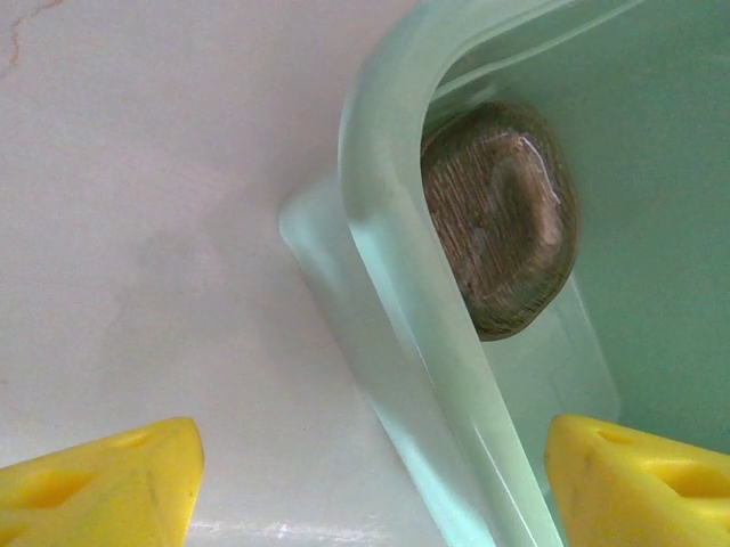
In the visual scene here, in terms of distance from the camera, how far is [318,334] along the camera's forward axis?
287 mm

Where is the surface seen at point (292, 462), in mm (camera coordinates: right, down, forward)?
(-46, 120, 283)

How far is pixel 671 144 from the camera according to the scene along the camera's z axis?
264 mm

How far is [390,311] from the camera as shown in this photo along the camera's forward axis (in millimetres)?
98

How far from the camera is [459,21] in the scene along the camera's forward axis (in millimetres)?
95

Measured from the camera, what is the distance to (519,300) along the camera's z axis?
0.998 ft

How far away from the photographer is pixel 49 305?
228mm

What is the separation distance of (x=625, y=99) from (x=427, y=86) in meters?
0.239

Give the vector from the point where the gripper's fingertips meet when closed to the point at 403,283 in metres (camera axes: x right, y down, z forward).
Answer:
(0.006, -0.033, -0.001)

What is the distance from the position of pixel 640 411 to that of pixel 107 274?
1.376 ft

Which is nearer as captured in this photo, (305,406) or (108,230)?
(108,230)

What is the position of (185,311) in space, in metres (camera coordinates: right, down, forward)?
(-0.103, 0.022, 0.254)

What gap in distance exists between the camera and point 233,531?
26.9cm

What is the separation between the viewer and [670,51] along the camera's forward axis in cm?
23.7

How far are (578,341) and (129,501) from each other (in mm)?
380

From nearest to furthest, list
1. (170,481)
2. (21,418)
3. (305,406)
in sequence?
(170,481), (21,418), (305,406)

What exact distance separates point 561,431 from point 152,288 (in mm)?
225

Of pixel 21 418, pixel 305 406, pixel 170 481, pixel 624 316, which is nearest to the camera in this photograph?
pixel 170 481

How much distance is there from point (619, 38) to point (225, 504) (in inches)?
13.34

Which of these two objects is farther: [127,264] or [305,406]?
[305,406]

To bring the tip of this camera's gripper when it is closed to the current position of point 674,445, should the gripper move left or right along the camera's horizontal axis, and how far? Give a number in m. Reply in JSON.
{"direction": "right", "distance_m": 0.051}

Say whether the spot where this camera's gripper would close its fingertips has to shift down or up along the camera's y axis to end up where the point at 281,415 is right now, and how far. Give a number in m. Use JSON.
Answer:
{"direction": "down", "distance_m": 0.054}

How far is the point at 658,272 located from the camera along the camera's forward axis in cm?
31.2

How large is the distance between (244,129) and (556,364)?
0.982 feet

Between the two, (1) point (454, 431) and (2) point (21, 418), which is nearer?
(1) point (454, 431)

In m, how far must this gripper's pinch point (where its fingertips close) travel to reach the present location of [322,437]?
0.212

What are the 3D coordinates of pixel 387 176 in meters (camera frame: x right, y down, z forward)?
(0.004, -0.019, 0.089)
